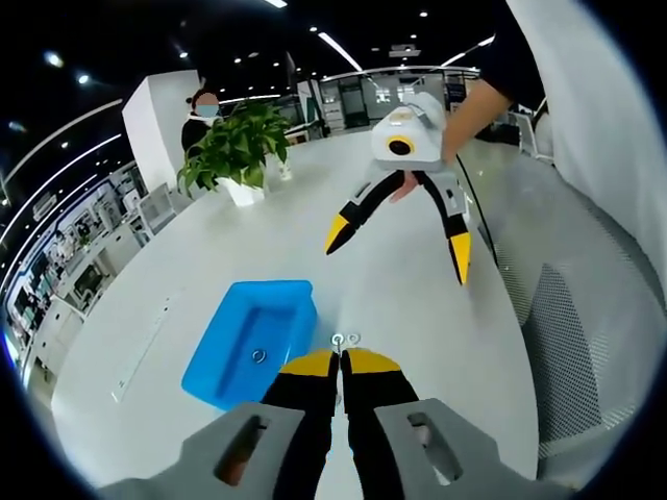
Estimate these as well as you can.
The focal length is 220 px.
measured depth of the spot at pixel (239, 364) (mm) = 229
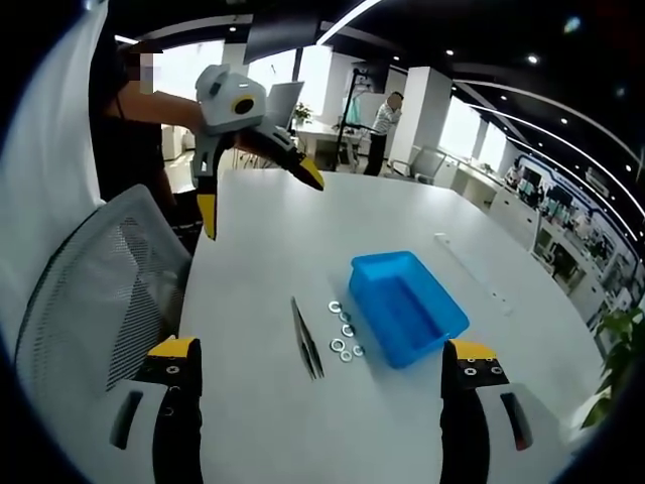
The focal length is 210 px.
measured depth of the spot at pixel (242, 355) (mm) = 210
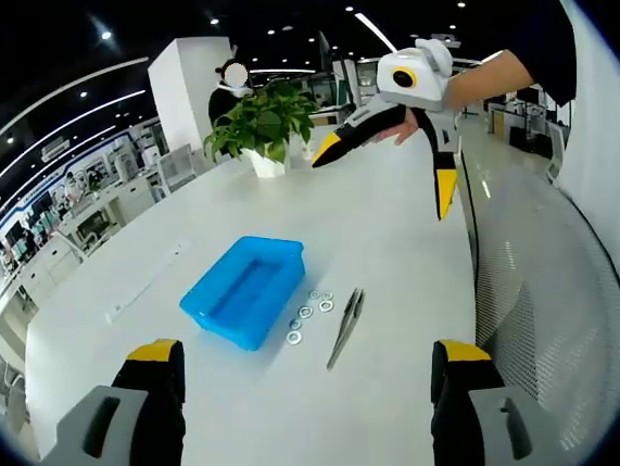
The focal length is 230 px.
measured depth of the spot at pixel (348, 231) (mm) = 426
